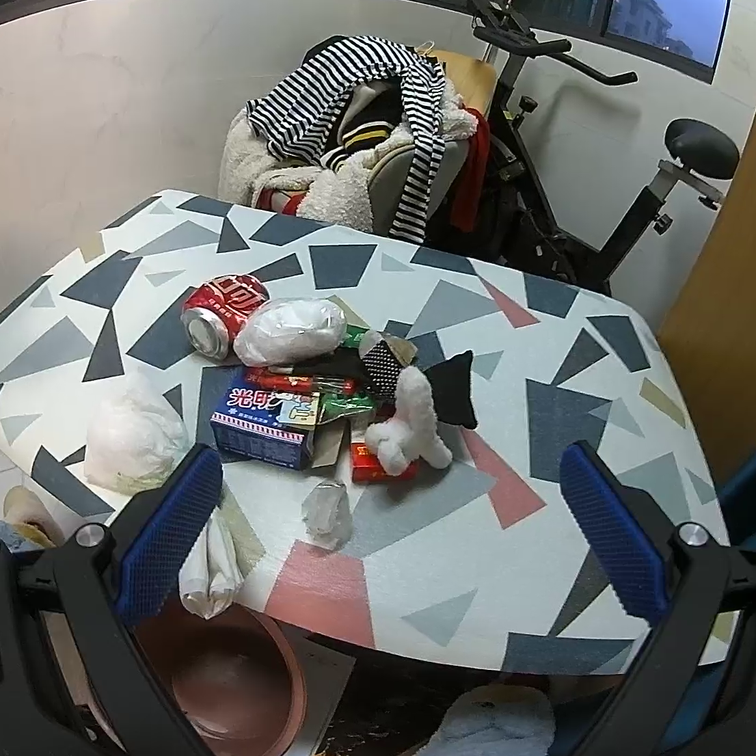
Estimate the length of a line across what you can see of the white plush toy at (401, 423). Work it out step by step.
Real size ≈ 6.0 cm
Edge pixels: (365, 435), (435, 414)
Size in pixels = √((435 − 365)² + (435 − 414)²) = 73 px
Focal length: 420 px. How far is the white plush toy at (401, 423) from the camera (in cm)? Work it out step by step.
Depth = focal length × real size / size in pixels = 420 × 6.0 / 73 = 34.5 cm
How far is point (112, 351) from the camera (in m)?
0.418
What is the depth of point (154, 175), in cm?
106.5
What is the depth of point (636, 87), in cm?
98.1
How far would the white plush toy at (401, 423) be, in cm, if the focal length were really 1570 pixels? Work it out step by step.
Depth = focal length × real size / size in pixels = 1570 × 6.0 / 73 = 129.0 cm
